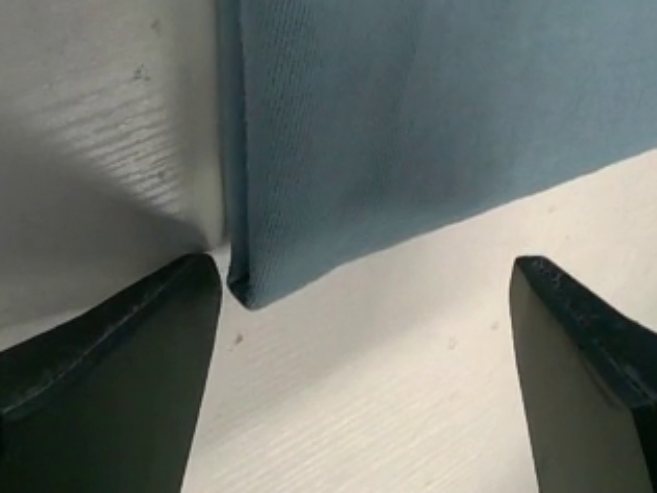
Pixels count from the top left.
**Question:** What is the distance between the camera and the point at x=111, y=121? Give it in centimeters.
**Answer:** The camera is 12.0 centimeters from the point at x=111, y=121.

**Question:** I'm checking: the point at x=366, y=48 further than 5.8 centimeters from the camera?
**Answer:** yes

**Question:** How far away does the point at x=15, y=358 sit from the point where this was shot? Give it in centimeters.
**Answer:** Depth: 9.7 centimeters.

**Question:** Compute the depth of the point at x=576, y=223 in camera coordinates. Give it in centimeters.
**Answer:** 22.8 centimeters, roughly.

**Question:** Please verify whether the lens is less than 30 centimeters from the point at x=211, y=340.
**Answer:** yes

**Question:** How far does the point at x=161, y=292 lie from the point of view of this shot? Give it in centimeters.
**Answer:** Looks like 12.6 centimeters.

